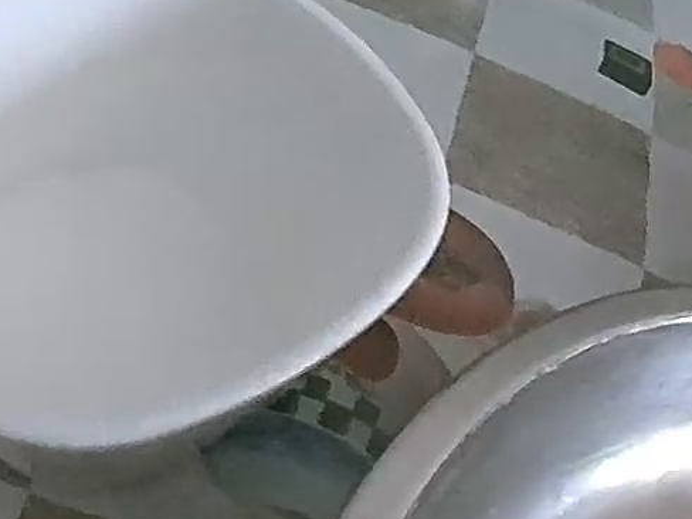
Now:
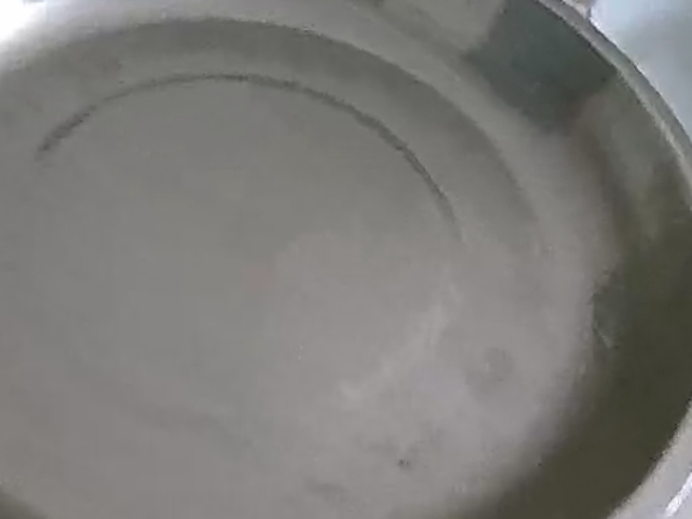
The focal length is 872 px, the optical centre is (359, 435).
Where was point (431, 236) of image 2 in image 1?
out of view
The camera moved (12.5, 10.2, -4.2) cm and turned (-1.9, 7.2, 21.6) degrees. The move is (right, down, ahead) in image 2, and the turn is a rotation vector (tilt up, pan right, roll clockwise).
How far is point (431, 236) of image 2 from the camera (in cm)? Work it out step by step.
Match in image 1: out of view, so can't triangulate
Depth ≈ 21.8 cm
